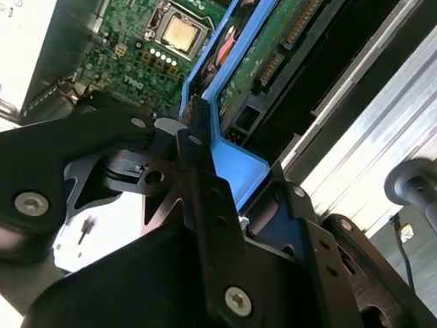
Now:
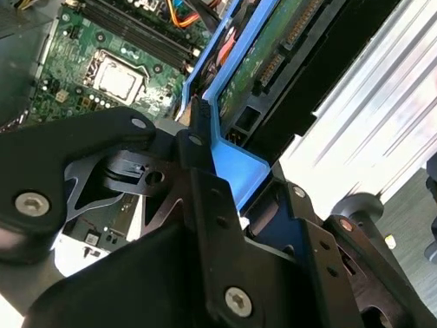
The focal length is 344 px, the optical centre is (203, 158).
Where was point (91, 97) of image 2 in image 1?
[152, 51]
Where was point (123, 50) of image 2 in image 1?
out of view
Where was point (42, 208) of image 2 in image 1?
on the gripper
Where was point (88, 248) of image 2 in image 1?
hidden
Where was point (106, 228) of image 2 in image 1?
hidden
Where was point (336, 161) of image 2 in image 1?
[396, 124]
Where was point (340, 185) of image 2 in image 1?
[398, 149]
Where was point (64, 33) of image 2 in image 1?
out of view
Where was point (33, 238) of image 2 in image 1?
on the gripper
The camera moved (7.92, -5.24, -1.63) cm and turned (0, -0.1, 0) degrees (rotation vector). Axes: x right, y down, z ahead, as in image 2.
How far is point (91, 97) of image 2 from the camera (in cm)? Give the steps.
In image 1: (152, 51)
Lens distortion: small
Without the rotation = (152, 51) rotated by (0, 0.1, 0) degrees = (153, 51)
Parallax in x = 153 - 91 = 62 px
Pixels from centre = 153 - 203 = -50 px
Depth = (focal length * move right - pixels from centre * move ahead) / parallax = (344 * 7.92 - (-50) * (-1.63)) / 62 = (2724.48 - 81.5) / 62 = 2642.98 / 62 = 42.6 cm
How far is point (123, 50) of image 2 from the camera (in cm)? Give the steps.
In image 1: out of view, so can't triangulate
Depth by eye ~ 40.0 cm
